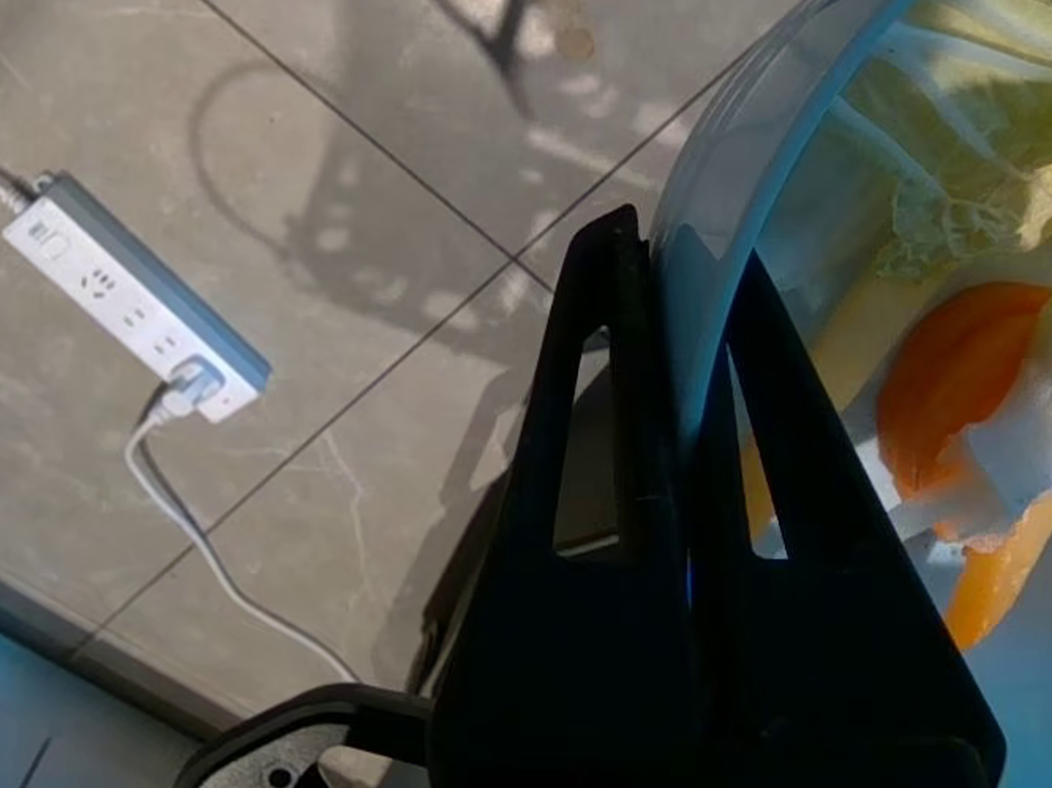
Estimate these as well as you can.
Operator: Determine the physical width of the power strip. Report lengths in meters.
Robot: 0.066 meters.
Operator: Distance of the power strip from the lens, in meters?
Robot: 0.719 meters.
Operator: Could you tell me how long the power strip is in the real world, in meters?
Robot: 0.207 meters.
